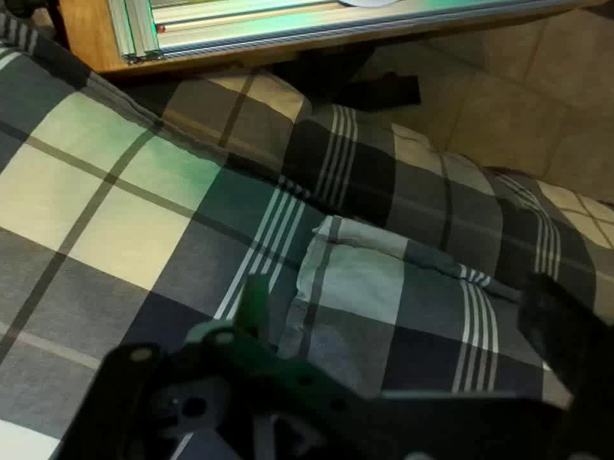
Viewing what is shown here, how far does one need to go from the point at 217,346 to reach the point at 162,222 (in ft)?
1.075

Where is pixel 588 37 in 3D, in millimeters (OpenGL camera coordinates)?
(734, 504, -1229)

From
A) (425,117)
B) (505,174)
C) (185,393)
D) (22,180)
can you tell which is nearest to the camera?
(185,393)

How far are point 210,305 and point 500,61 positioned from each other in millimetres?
1102

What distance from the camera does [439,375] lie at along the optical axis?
0.395 m

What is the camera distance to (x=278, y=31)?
488 mm

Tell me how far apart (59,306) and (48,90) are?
19.0 cm

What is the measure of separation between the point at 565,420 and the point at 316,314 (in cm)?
34.4

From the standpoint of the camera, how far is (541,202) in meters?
0.697

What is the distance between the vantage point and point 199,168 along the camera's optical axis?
0.448 meters

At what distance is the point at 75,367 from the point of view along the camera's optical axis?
0.406 m

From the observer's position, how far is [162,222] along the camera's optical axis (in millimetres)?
419

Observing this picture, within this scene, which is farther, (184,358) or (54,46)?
(54,46)

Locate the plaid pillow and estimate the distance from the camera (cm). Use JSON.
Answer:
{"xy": [421, 319], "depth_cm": 40.8}

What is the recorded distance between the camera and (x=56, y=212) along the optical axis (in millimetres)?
394

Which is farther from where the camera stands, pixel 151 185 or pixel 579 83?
pixel 579 83

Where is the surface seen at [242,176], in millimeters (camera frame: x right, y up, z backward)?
(-63, 52, -462)

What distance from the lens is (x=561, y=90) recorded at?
1.229 metres
